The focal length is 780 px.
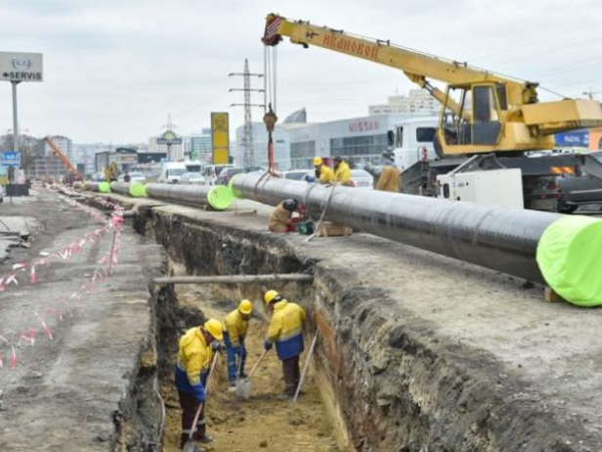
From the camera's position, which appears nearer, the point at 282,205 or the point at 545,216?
the point at 545,216

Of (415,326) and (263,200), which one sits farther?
(263,200)

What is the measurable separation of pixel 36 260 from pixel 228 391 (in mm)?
5224

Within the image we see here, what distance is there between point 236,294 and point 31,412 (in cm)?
941

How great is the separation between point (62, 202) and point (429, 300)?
32.9 m

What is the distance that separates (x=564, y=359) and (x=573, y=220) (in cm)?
200

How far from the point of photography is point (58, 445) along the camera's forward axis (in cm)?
479

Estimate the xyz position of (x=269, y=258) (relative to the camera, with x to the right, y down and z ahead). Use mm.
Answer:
(-540, 557, 13331)

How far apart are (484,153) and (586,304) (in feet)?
26.7

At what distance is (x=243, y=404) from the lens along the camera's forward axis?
971cm

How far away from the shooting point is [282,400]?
9.77m

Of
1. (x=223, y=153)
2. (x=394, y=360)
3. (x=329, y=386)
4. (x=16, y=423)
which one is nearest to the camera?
(x=16, y=423)

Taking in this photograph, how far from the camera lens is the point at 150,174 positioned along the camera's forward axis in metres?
78.9

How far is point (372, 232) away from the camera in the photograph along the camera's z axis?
11.4m

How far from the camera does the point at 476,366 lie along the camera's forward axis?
5056 millimetres

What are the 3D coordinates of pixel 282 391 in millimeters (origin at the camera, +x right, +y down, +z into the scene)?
(-231, 2122, 10036)

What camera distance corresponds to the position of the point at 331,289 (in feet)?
30.3

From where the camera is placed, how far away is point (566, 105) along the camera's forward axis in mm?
13614

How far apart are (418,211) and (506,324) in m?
3.62

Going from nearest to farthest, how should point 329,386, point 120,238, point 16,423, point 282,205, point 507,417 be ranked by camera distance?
point 507,417
point 16,423
point 329,386
point 282,205
point 120,238

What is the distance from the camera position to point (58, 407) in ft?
17.9

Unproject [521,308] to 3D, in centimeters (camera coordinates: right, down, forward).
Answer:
(191, 72, 676)

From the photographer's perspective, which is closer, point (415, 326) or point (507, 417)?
point (507, 417)
